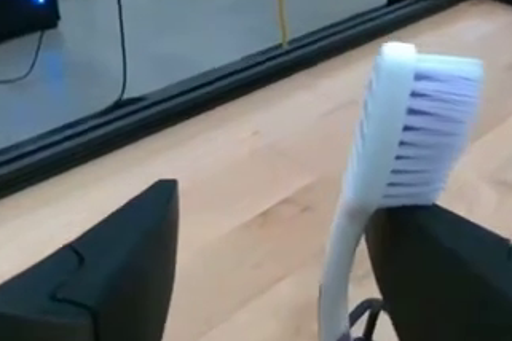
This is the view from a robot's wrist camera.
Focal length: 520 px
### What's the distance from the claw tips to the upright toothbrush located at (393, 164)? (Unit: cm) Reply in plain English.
The gap between the jaw tips and the upright toothbrush located at (393, 164) is about 3.2 centimetres.

